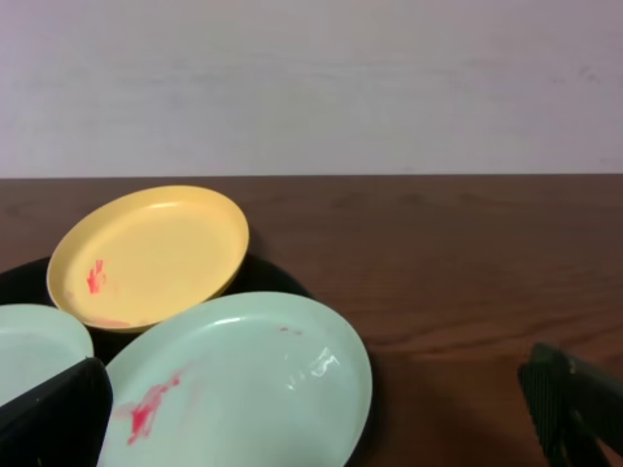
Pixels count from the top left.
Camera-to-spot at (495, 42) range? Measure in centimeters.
51 centimeters
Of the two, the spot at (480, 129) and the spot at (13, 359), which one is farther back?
the spot at (480, 129)
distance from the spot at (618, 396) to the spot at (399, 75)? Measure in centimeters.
53 centimeters
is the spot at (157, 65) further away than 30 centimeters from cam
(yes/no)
yes
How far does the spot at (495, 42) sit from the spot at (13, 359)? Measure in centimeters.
59 centimeters
